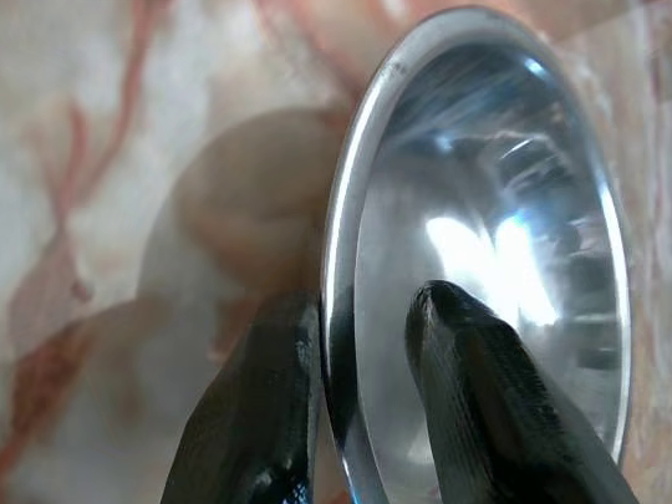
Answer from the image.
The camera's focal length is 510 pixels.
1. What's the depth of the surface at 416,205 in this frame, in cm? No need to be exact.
17 cm
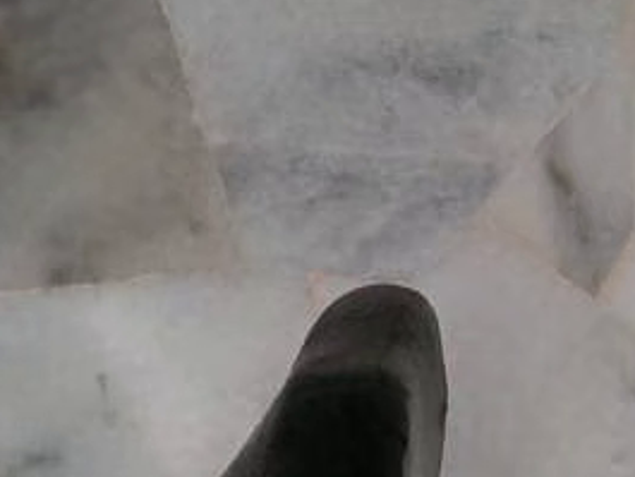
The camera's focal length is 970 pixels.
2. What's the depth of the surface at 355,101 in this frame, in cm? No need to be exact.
73 cm
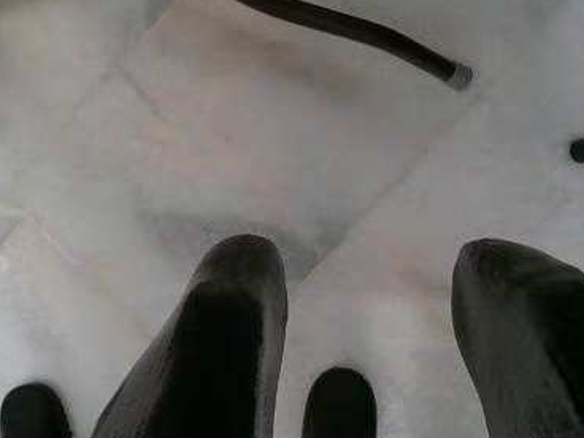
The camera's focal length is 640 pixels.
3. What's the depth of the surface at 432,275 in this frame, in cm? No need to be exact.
66 cm
